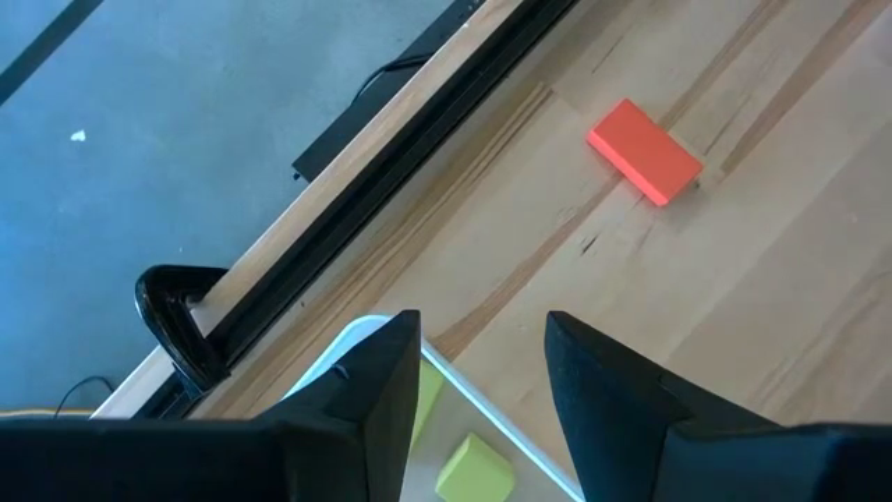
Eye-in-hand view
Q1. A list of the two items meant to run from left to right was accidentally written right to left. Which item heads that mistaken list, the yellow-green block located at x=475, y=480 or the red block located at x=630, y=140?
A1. the red block

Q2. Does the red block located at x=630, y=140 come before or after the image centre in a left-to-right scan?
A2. after

